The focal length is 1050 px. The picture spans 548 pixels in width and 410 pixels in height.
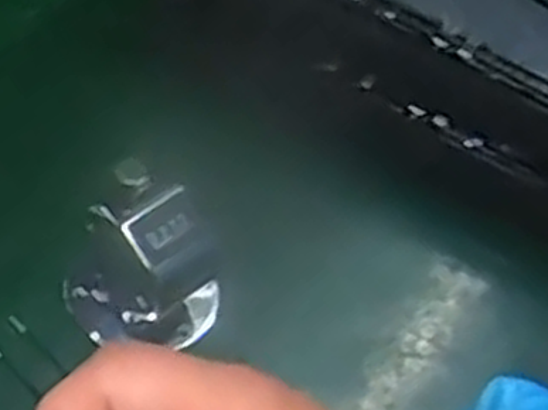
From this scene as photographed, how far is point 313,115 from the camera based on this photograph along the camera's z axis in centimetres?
43.9

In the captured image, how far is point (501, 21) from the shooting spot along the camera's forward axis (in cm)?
42.0

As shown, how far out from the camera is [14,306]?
36.7 cm

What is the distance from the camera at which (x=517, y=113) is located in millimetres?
404

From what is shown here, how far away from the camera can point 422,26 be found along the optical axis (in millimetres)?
411

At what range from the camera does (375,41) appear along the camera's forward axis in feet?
1.370

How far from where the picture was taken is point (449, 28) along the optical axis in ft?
1.344

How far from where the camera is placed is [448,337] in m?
0.394

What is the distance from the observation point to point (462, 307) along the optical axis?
402mm
